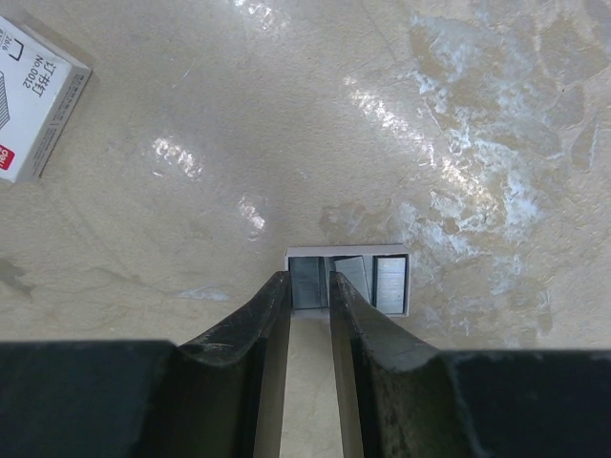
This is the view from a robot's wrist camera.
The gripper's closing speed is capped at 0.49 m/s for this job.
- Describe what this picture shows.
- A black two-fingered gripper is over a small pale tray holding rectangular pieces on a worn, shiny grey-brown surface, with part of a printed white box at the upper left.
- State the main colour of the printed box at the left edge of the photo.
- The box is mostly white.
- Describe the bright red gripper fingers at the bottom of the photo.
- The gripper fingers are black, not red.
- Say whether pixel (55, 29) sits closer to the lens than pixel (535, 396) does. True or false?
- false
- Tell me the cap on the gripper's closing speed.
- 0.49 m/s
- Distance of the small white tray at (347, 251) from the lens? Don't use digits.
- sixteen centimetres
